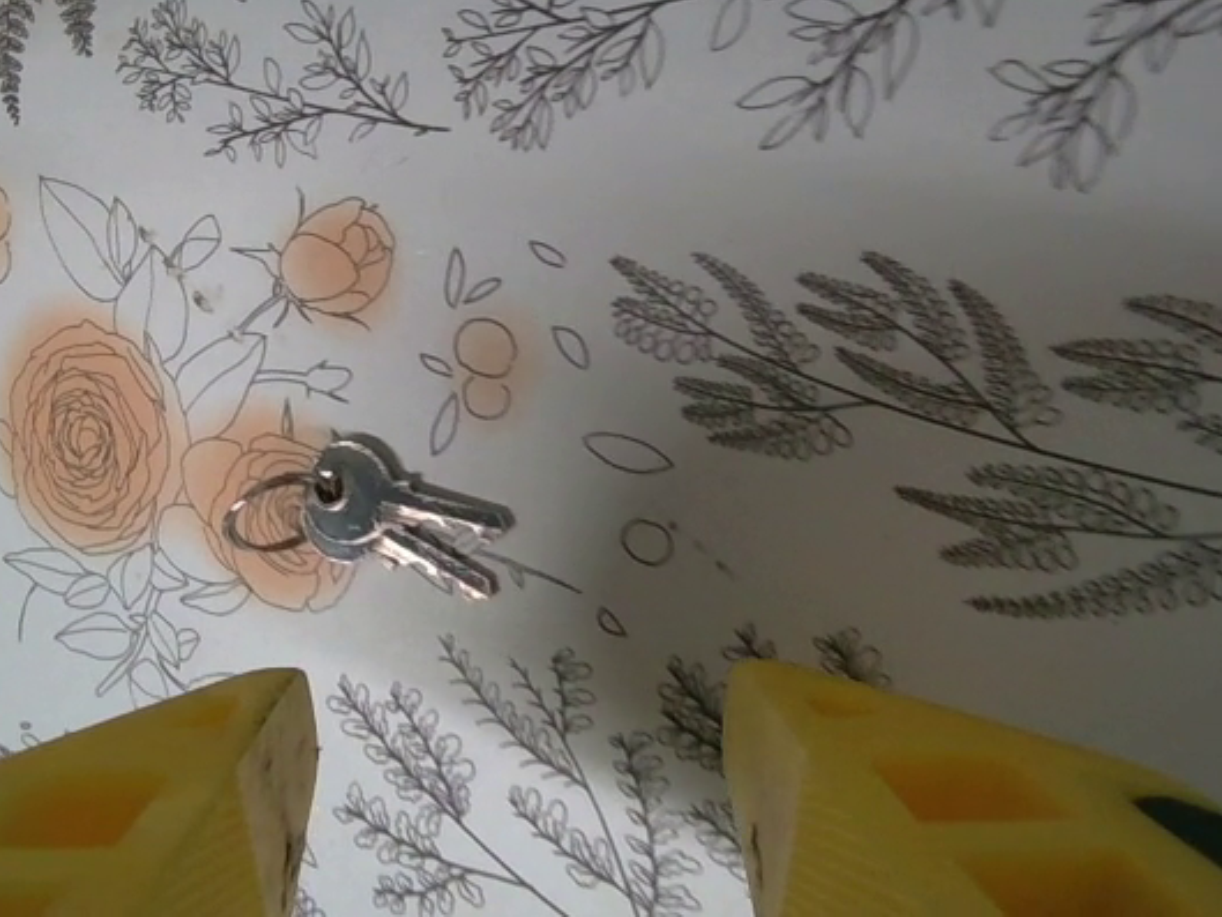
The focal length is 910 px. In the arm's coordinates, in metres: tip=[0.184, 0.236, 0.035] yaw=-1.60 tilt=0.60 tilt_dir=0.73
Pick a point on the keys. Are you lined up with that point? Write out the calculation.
Keys: at (368, 513)
Where the gripper would land if lowered vertically: (596, 636)
Gap right in the image ≈ -0.033 m
Gap up in the image ≈ 0.014 m
Image right, in the arm's axes = (cos(yaw), sin(yaw)) = (cos(-1.60), sin(-1.60)) = (-0.029, -1.000)
Image up, in the arm's axes = (-sin(yaw), cos(yaw)) = (1.000, -0.029)
Move = gap right × image right + gap up × image up = -0.033 × (-0.029, -1.000) + 0.014 × (1.000, -0.029) = (0.015, 0.033) m
New position = tip + move = (0.184, 0.236) + (0.015, 0.033) = (0.199, 0.269) m
Length of the move = √(0.015² + 0.033²) = 0.036 m
Lined up (within 0.02 m)? 0.036 ≥ 0.02, so no
